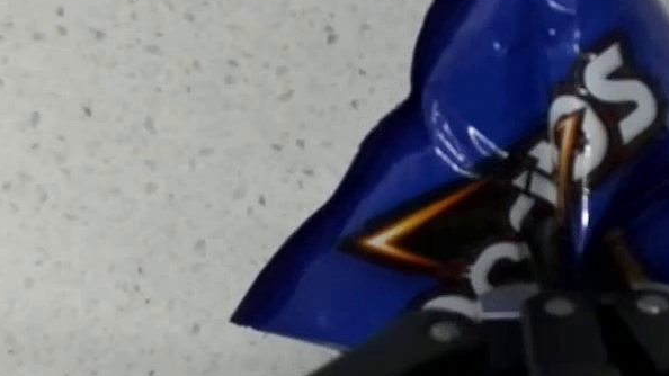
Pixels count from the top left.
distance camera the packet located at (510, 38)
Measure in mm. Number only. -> 146
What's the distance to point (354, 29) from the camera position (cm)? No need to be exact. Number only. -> 20
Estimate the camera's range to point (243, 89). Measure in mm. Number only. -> 208
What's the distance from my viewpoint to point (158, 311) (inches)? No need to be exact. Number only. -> 9
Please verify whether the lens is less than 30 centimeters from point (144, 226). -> Yes
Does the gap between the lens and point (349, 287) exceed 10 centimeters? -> Yes
